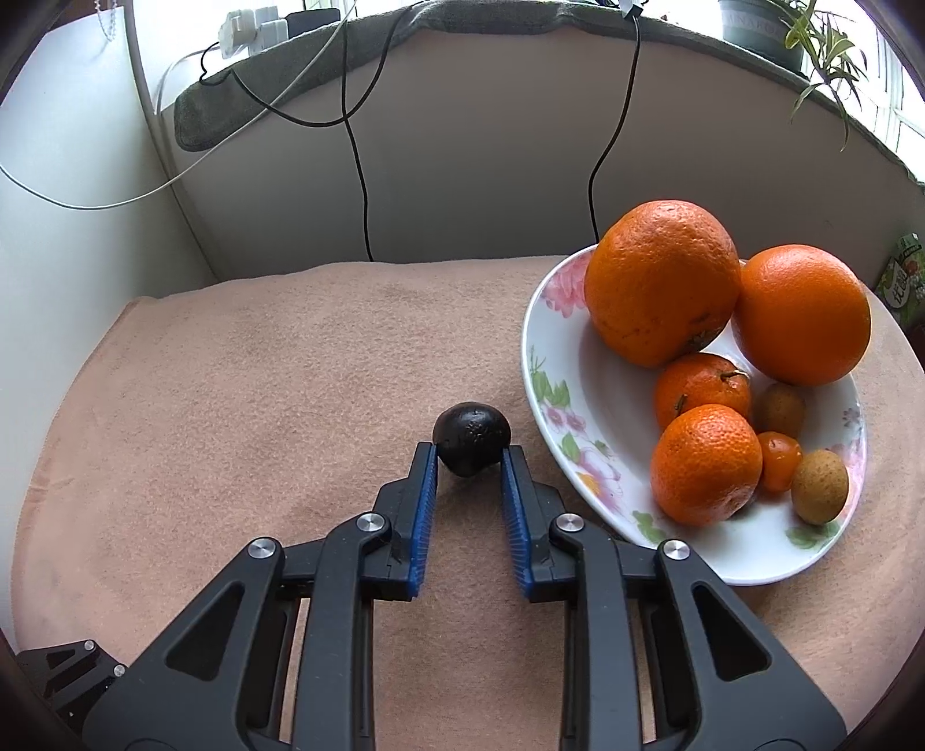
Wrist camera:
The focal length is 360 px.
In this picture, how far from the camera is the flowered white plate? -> The depth is 13.0 cm.
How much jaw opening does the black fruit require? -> The black fruit: about 2.6 cm.
